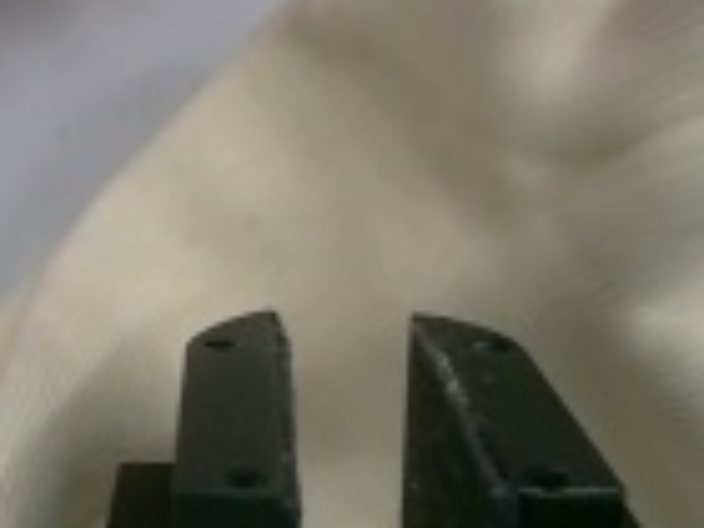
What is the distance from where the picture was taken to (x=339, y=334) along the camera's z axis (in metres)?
0.124

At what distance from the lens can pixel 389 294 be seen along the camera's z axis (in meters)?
0.124

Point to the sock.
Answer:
(686, 168)

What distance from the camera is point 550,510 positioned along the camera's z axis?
0.234ft

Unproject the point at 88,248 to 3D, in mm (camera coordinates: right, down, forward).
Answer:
(-31, -2, 126)

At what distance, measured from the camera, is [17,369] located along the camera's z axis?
0.360 ft

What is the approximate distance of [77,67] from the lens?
14.9cm

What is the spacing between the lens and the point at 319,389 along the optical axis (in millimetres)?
123

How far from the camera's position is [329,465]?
122 mm

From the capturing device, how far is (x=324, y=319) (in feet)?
0.406

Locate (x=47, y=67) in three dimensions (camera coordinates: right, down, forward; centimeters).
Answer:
(-4.1, -2.6, 14.7)
